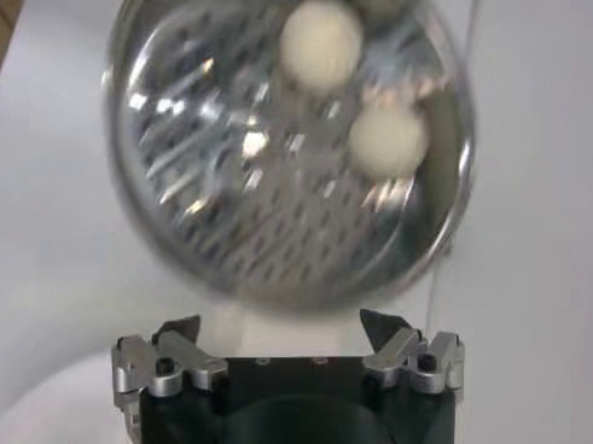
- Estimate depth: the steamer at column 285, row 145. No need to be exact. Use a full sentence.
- From where the picture was taken, the steamer at column 285, row 145 is about 14 in away.
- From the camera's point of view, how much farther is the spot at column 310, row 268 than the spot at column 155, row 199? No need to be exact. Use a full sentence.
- The camera's distance to the spot at column 310, row 268 is greater than its distance to the spot at column 155, row 199 by 2 in.
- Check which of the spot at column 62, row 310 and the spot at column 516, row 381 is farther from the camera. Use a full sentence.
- Of the spot at column 62, row 310 and the spot at column 516, row 381, the one sitting further away is the spot at column 516, row 381.
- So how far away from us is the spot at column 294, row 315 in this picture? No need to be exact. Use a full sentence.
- The distance between the lens and the spot at column 294, row 315 is 11 in.
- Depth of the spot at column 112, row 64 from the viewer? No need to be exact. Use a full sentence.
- The estimated depth of the spot at column 112, row 64 from the camera is 10 in.
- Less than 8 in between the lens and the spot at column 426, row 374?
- Yep.
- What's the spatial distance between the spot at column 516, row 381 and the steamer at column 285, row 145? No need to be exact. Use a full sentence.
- The estimated distance from the steamer at column 285, row 145 to the spot at column 516, row 381 is 21 in.
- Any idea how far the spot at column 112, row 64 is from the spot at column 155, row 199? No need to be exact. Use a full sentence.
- From the spot at column 112, row 64 to the spot at column 155, row 199 it is 4 in.
